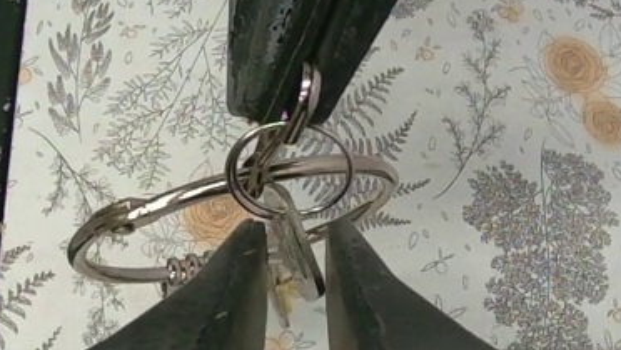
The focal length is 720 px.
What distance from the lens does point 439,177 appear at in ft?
1.360

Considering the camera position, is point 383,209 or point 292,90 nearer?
point 292,90

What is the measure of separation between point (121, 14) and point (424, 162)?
0.660ft

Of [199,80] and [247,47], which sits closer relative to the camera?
[247,47]

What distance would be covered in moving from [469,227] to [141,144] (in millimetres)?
190

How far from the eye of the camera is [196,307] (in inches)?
3.80

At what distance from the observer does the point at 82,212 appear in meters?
0.386

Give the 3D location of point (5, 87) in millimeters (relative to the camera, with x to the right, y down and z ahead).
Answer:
(-173, -50, 404)

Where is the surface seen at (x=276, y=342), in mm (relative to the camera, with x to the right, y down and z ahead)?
(-18, 86, 374)

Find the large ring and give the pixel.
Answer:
[144,204]

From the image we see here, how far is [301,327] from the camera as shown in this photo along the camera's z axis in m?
0.378

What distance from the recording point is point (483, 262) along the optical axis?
15.75 inches

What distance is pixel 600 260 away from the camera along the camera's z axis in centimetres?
40.8

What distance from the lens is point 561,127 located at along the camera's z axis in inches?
17.10

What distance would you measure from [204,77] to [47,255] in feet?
0.434

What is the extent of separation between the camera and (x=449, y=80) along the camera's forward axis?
1.435ft

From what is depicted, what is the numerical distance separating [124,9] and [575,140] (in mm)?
282

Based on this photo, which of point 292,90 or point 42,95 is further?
point 42,95
